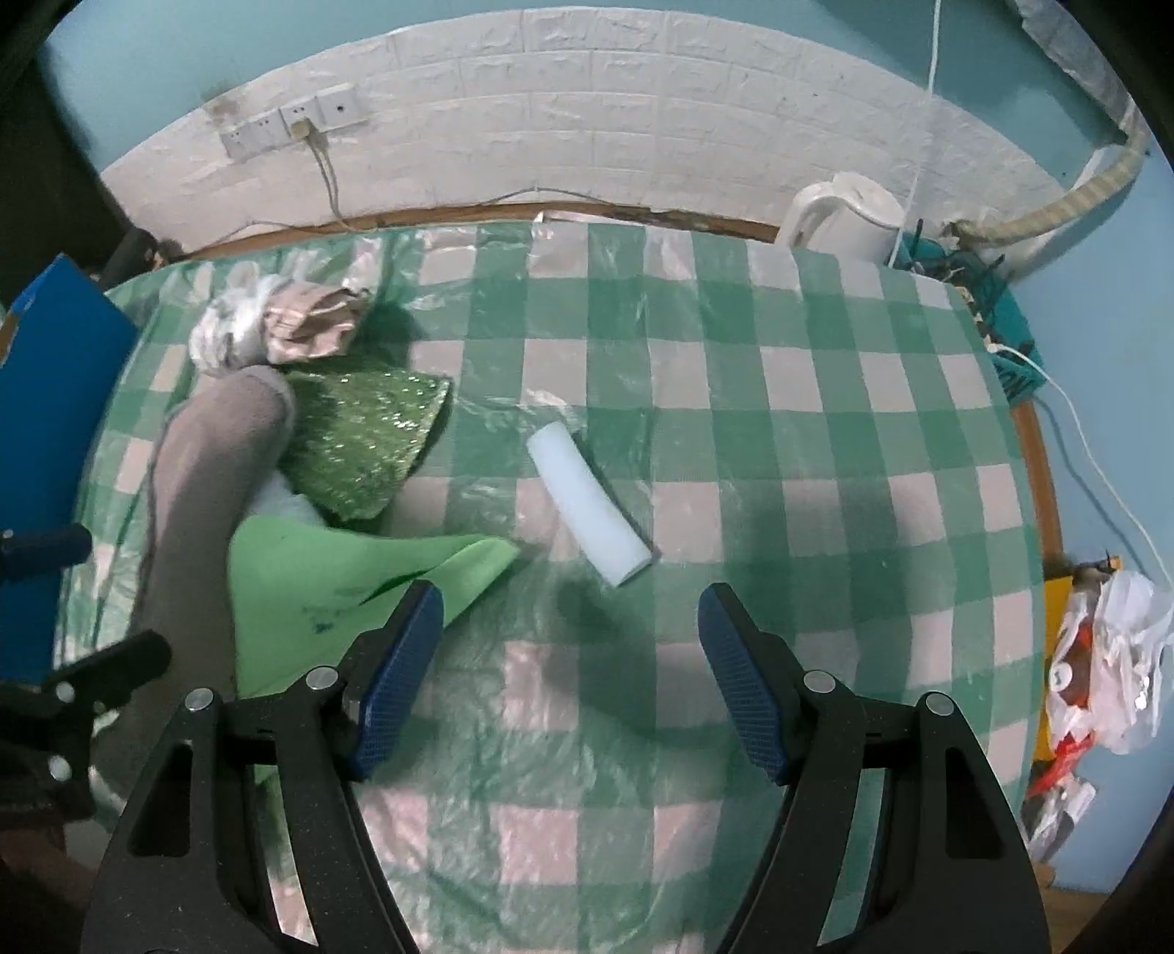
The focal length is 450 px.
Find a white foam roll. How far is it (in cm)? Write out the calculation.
Location: (613, 548)
Endpoints: (535, 432), (632, 575)
Span in pixels = sqrt((632 - 535)^2 + (575 - 432)^2) = 173 px
Physical span ≈ 6.8 cm
Depth = focal length * physical span / span in pixels = 450 * 6.8 / 173 = 17.7 cm
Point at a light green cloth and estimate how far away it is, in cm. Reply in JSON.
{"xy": [303, 584], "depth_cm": 13.1}
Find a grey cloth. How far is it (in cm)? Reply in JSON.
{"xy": [221, 442], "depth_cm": 14.2}
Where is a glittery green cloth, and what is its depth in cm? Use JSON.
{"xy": [365, 412], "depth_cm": 19.0}
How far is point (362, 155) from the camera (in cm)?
60.3
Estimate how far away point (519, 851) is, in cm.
13.1
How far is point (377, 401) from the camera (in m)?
0.192
